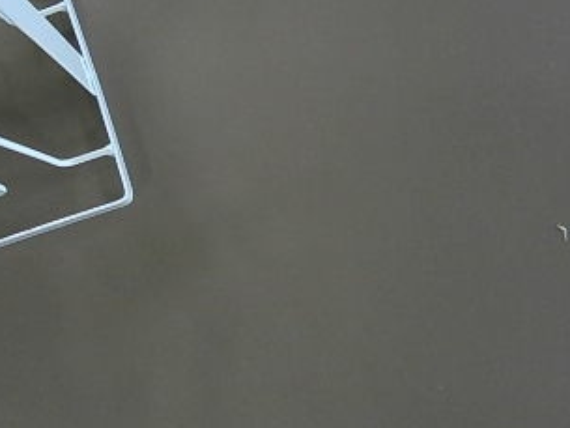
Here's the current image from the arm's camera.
- For this image, determine the depth of point x=245, y=199.
- 0.432 metres
- how far between point x=350, y=60 and point x=116, y=387
- 0.199 metres
- Is distance camera to point x=350, y=60 smaller than 0.2 metres? Return a boolean.
- False
- Distance of point x=245, y=199 relative to point x=142, y=191?
- 0.052 metres
- I'd like to know the distance between point x=326, y=378 and point x=6, y=159.
- 0.193 metres
